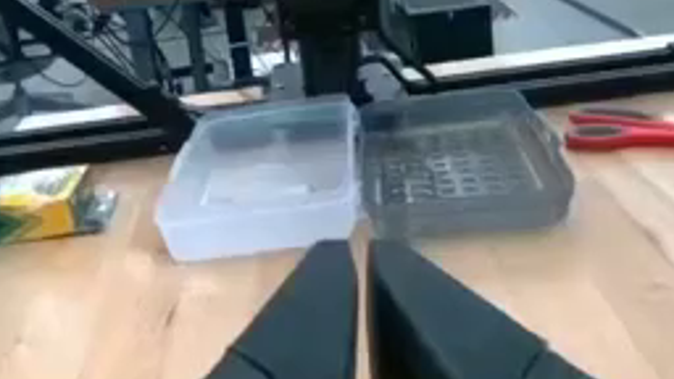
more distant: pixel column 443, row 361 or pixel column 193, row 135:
pixel column 193, row 135
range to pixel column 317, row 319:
8.0 cm
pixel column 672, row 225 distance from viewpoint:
53.2 cm
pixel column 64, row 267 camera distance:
57.2 cm
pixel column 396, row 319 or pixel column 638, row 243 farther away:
pixel column 638, row 243
